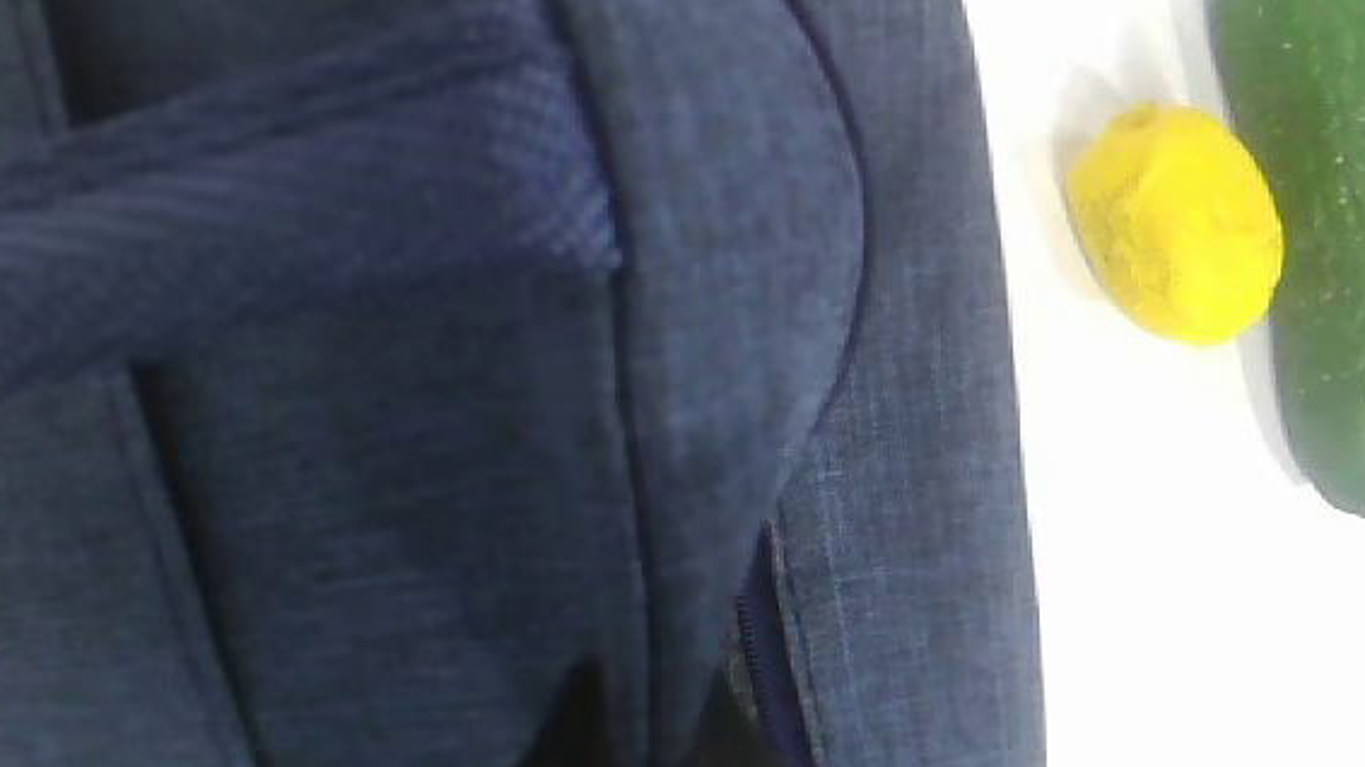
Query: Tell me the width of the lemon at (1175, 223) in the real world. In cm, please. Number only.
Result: 6.5
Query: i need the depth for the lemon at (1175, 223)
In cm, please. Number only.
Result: 30.2
